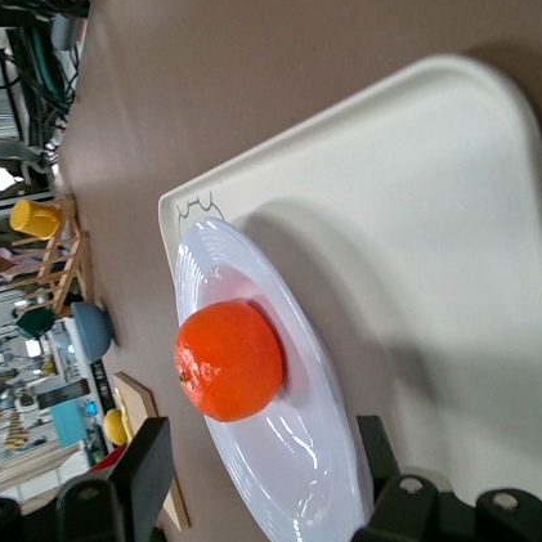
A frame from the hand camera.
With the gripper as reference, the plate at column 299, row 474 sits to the right.
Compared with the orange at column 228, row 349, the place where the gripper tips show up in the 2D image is lower.
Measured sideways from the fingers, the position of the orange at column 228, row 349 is 2.7 cm left.
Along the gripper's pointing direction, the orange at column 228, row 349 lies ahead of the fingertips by 12.7 cm.
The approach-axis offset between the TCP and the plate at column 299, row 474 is 14.8 cm.
